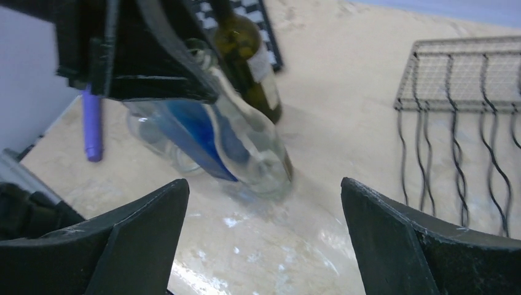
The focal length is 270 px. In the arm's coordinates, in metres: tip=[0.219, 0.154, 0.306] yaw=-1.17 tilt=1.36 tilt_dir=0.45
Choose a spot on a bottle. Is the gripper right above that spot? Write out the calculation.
Bottle: pixel (241, 46)
Spot straight below the gripper: (310, 268)
Offset right in the picture: about -0.049 m
Offset up in the picture: about 0.244 m
Picture right, in the arm's axes = (cos(yaw), sin(yaw)) = (cos(-1.17), sin(-1.17)) = (0.390, -0.921)
Picture up, in the arm's axes = (-sin(yaw), cos(yaw)) = (0.921, 0.390)
Move = offset right * picture right + offset up * picture up = -0.049 * (0.390, -0.921) + 0.244 * (0.921, 0.390) = (0.206, 0.140) m
Goal = tip + move = (0.219, 0.154) + (0.206, 0.140) = (0.425, 0.294) m
Distance to move = sqrt(0.206^2 + 0.140^2) = 0.249 m
Lined up (within 0.02 m)? 0.249 >= 0.02, so no
